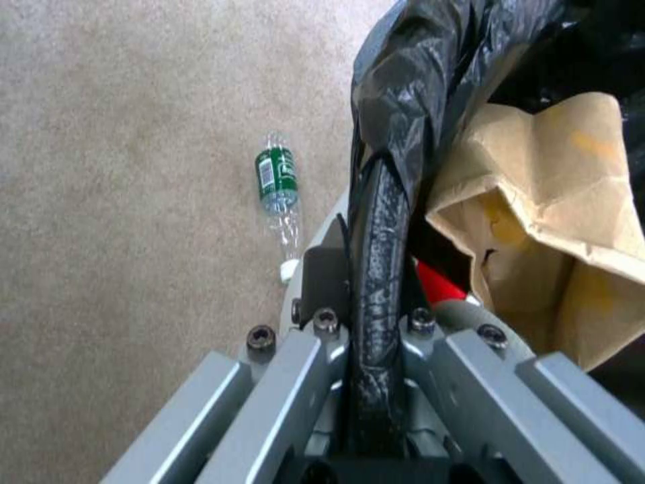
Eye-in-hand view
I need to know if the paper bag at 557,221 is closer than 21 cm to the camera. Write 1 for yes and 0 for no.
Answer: 1
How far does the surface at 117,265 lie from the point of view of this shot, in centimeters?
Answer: Approximately 41.0 cm
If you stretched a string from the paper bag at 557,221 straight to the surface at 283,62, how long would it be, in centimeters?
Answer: Approximately 61.5 cm
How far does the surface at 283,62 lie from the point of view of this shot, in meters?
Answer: Approximately 0.649 m
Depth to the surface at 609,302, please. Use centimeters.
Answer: Approximately 13.0 cm
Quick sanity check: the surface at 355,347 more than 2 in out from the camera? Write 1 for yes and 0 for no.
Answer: 1
